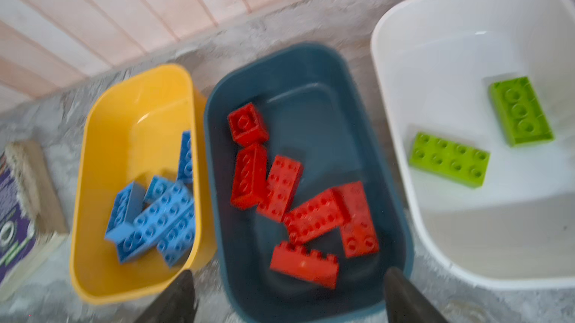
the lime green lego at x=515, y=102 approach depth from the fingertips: 17 centimeters.
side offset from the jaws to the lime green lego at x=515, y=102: 23 centimeters to the right.
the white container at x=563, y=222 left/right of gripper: Right.
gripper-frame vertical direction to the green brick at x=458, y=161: Down.
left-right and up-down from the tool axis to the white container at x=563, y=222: 24 centimeters to the right, 7 centimeters down.
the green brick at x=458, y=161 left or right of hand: Right.
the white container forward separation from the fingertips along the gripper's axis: 10 centimeters.
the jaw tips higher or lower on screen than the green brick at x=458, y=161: Lower.
